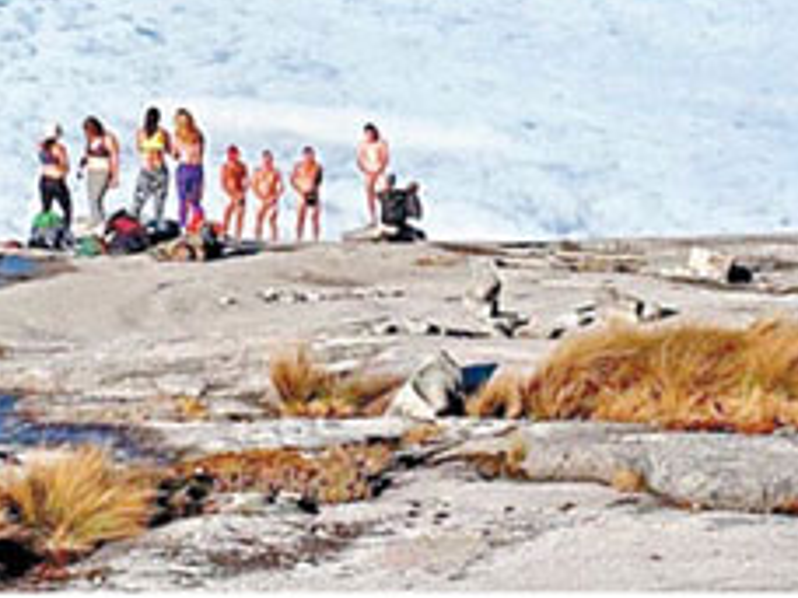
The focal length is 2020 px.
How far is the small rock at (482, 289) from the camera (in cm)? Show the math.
Endpoints: (490, 261), (481, 315)
Physical size ≈ 37.3 cm
Size in the image = √((490 − 481)² + (315 − 261)²) = 55 px
Depth = focal length × physical size / size in the image = 2020 × 37.3 / 55 = 1369.9 cm
